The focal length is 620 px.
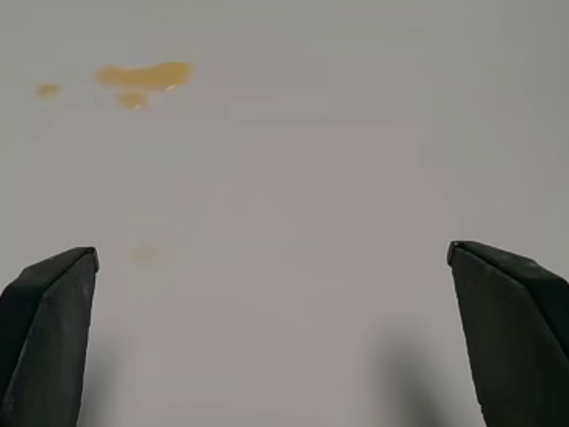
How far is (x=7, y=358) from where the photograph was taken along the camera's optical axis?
78 millimetres

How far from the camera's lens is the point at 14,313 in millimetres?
87

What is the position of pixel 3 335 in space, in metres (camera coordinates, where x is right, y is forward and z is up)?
(-0.039, 0.082, -0.017)

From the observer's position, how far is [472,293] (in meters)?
0.12

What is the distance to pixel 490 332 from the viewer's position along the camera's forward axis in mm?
113

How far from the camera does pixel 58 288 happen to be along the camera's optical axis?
9.7 cm

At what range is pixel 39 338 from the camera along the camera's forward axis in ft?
0.28

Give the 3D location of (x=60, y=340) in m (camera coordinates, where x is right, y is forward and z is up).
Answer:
(-0.036, 0.095, -0.020)

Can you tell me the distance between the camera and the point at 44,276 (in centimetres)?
9.8

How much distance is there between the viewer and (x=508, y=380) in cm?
10.4

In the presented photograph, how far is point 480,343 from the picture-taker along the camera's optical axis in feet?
0.38

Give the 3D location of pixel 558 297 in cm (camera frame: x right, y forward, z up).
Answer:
(4.3, 10.1, -1.3)
